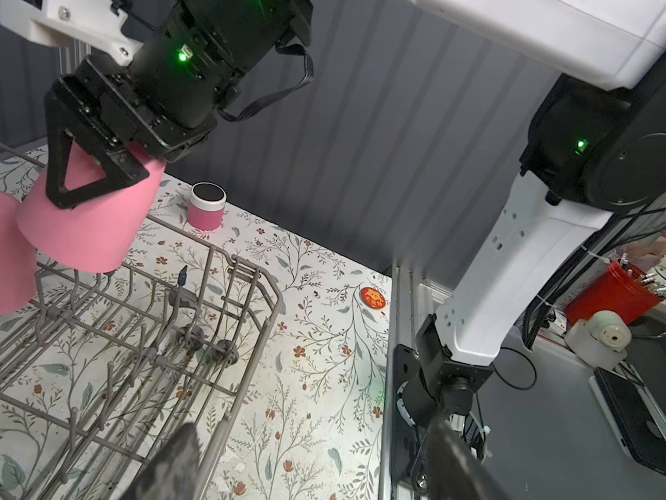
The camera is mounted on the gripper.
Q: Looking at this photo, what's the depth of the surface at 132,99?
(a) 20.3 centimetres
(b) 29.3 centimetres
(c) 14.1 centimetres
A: (a) 20.3 centimetres
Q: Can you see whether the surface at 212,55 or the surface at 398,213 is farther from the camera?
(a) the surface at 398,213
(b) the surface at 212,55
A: (a) the surface at 398,213
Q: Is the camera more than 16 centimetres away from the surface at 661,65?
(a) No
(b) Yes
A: (b) Yes
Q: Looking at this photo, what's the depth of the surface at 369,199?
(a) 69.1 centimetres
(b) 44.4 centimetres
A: (a) 69.1 centimetres
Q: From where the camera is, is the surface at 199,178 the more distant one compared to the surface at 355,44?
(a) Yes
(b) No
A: (a) Yes
